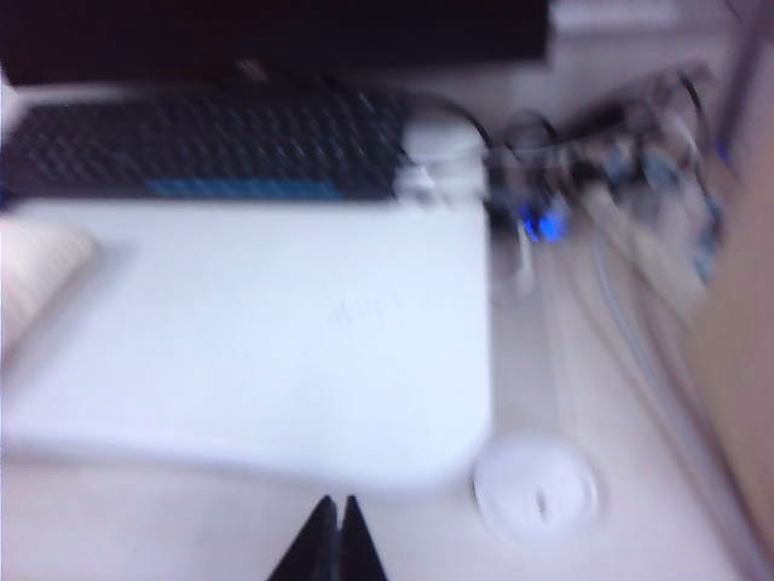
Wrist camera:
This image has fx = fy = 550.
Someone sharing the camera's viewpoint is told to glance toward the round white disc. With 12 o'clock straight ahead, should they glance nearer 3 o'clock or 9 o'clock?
3 o'clock
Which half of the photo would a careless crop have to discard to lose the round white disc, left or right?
Right
